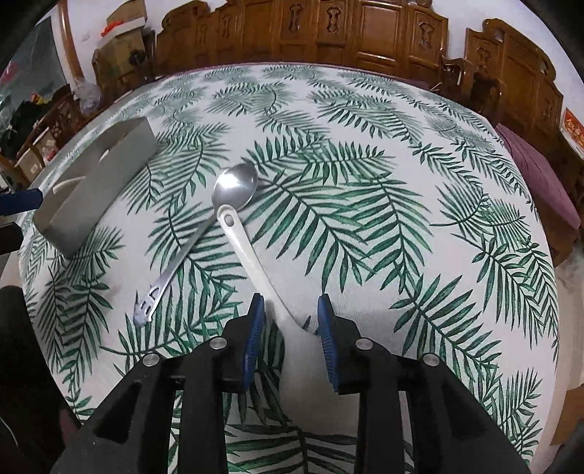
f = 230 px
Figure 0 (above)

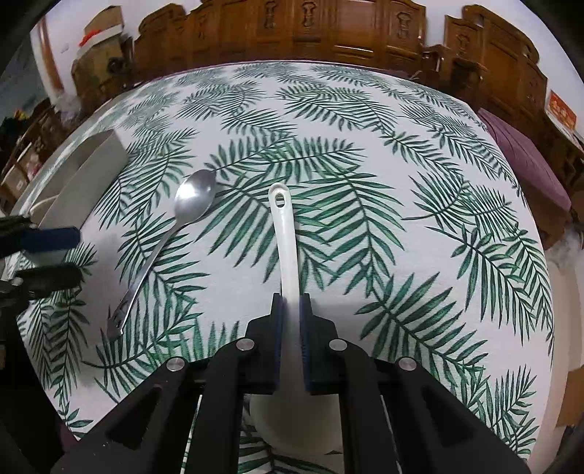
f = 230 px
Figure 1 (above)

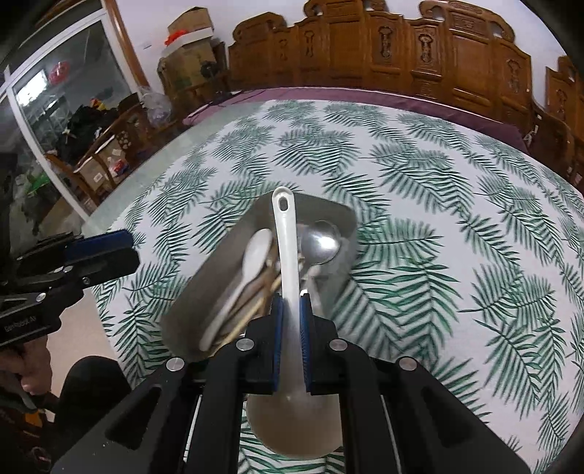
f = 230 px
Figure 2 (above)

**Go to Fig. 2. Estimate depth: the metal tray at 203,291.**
22.2 cm

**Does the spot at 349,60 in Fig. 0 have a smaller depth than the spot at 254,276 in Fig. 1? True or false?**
false

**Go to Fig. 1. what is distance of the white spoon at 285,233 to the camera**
14.9 cm

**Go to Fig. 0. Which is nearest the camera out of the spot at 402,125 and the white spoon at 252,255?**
the white spoon at 252,255

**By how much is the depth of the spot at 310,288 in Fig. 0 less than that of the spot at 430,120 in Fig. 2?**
27.8 cm

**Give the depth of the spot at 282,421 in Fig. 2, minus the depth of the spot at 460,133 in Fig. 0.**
-18.8 cm

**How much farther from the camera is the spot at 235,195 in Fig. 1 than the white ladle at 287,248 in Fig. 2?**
4.2 cm

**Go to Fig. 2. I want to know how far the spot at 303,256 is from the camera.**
24.9 cm

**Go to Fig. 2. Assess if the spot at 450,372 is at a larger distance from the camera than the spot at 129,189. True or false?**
false

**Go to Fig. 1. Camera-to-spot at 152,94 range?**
44.8 cm

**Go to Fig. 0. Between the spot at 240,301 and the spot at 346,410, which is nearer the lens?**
the spot at 346,410

